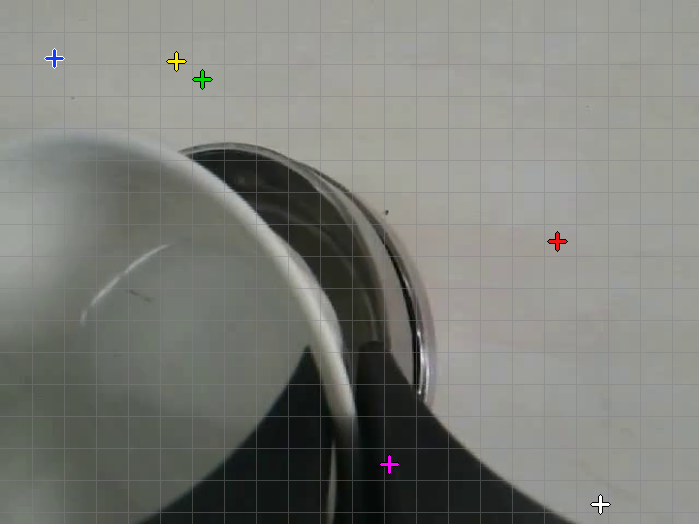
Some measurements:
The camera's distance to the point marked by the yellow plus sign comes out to 29.1cm.
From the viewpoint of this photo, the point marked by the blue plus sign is 32.3cm away.
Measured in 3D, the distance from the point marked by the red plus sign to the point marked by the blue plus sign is 30.0cm.
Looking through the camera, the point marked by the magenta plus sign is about 7.2cm away.
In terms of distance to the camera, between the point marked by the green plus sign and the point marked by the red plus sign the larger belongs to the point marked by the green plus sign.
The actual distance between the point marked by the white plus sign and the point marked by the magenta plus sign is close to 16.7cm.
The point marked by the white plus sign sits 19.8cm from the camera.
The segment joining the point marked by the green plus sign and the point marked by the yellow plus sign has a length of 2.1cm.
